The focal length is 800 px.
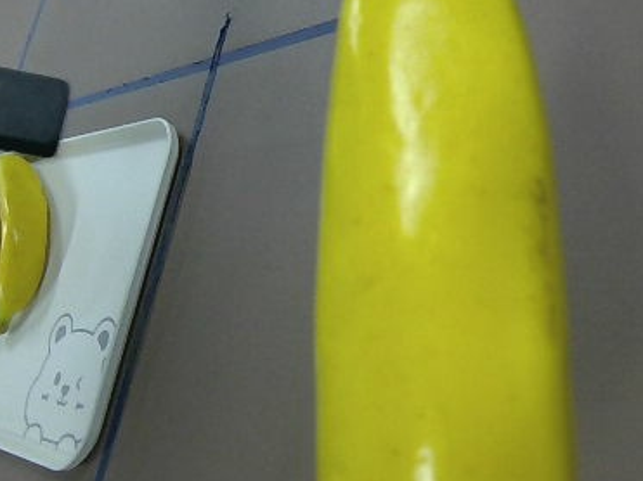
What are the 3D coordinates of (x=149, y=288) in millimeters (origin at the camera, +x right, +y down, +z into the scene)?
(-122, 34, 581)

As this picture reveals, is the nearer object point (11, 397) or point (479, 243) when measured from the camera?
point (479, 243)

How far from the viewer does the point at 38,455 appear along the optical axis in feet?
1.988

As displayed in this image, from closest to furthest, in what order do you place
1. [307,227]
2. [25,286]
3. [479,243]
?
[479,243] < [307,227] < [25,286]

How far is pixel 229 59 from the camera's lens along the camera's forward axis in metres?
0.605

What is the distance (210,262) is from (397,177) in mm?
422

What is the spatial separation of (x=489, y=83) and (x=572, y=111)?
25.7 cm

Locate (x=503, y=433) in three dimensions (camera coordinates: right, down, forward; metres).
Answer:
(0.025, 0.027, 0.111)

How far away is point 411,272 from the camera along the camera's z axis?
0.119 m

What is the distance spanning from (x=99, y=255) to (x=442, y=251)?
1.846 feet

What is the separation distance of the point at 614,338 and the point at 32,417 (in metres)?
0.478

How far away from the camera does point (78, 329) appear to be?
63.1 cm

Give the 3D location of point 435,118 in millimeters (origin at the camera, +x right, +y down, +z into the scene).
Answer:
(18, -19, 126)

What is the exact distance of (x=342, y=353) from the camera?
12.4 centimetres

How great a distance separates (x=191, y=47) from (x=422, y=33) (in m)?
0.549

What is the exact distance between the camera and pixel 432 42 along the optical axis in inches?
5.19

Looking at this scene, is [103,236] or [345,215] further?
[103,236]

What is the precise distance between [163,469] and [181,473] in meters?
0.018

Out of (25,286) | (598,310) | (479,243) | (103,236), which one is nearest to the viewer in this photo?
(479,243)

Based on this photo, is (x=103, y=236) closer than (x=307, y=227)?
No

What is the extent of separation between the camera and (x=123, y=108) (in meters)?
0.706

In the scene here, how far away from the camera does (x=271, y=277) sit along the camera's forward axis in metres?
0.488

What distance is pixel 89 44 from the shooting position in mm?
810
